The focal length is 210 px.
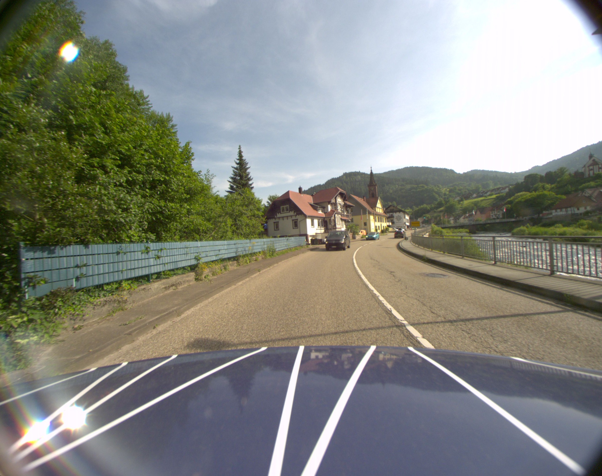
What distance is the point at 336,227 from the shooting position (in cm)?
4003

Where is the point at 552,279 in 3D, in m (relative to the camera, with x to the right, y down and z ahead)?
(7.76, 1.20, 6.56)

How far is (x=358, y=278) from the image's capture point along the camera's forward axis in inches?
321

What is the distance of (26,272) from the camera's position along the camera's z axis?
10.4 feet

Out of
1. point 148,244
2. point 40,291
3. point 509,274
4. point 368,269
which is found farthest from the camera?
point 368,269

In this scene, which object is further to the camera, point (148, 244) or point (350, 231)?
point (350, 231)

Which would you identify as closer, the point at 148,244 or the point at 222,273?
the point at 148,244

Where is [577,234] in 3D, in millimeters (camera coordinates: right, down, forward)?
(57873, -1211, 44379)

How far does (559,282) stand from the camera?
618 cm

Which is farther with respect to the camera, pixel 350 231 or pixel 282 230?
pixel 350 231

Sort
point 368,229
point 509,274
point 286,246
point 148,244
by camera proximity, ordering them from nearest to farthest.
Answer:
point 148,244 < point 509,274 < point 286,246 < point 368,229

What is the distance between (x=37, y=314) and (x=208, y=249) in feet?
17.3

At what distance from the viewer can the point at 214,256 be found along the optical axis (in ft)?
28.4

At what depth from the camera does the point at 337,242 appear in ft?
68.6

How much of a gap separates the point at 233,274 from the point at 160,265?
11.5 ft

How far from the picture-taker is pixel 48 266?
3.41 metres

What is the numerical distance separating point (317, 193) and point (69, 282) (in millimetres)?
43171

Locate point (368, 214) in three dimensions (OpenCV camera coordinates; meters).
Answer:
(21.06, -8.06, 66.75)

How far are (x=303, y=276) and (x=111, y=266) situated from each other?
591 centimetres

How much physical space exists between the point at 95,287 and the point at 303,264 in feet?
29.0

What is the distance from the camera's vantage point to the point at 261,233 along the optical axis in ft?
119

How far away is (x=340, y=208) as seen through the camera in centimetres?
4365

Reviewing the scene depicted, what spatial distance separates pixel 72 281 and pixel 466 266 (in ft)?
41.9
